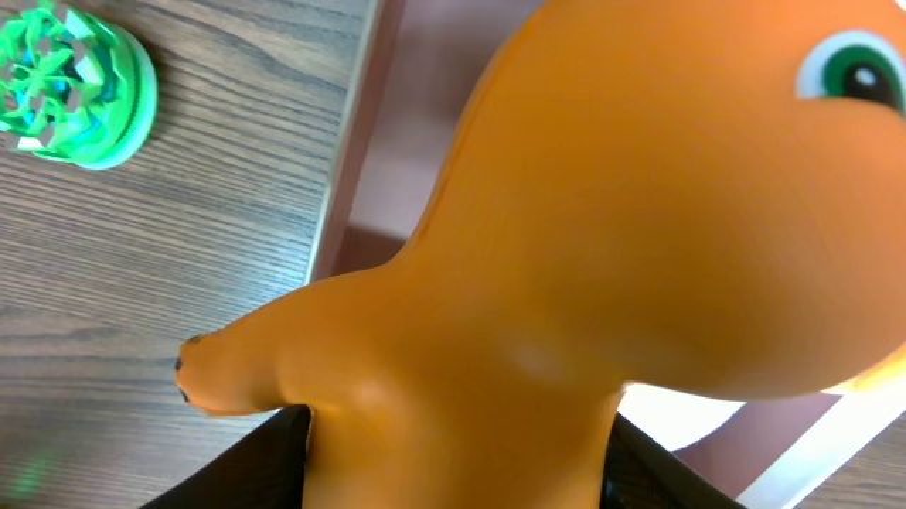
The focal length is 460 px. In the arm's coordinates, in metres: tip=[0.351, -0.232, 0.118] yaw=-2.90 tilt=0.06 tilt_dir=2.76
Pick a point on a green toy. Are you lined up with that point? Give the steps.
Green toy: pixel (77, 68)
Going straight down, the gripper lands at: (439, 199)
Offset right in the image ≈ -0.112 m
Offset up in the image ≈ 0.059 m
Image right, in the arm's axes = (cos(yaw), sin(yaw)) = (cos(-2.90), sin(-2.90)) = (-0.971, -0.239)
Image up, in the arm's axes = (-sin(yaw), cos(yaw)) = (0.239, -0.971)
Move = offset right * image right + offset up * image up = -0.112 * (-0.971, -0.239) + 0.059 * (0.239, -0.971) = (0.123, -0.031) m
New position = tip + move = (0.351, -0.232) + (0.123, -0.031) = (0.474, -0.263) m
Length of the move = sqrt(0.123^2 + (-0.031)^2) = 0.127 m
Lined up (within 0.02 m)? 0.127 >= 0.02, so no
